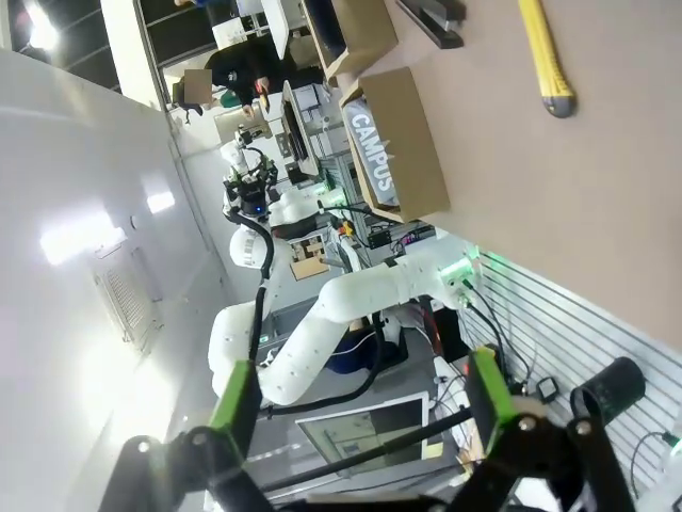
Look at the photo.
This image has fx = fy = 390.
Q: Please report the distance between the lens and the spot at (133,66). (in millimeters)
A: 4708 millimeters
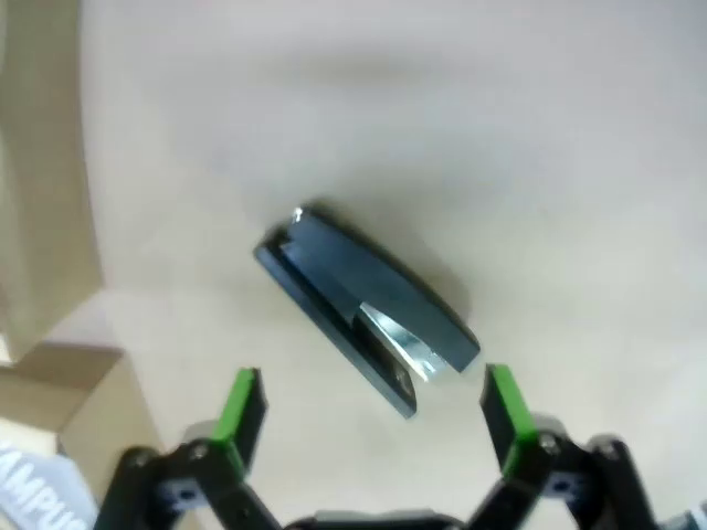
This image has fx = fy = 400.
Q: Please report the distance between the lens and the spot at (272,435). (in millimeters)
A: 246 millimeters
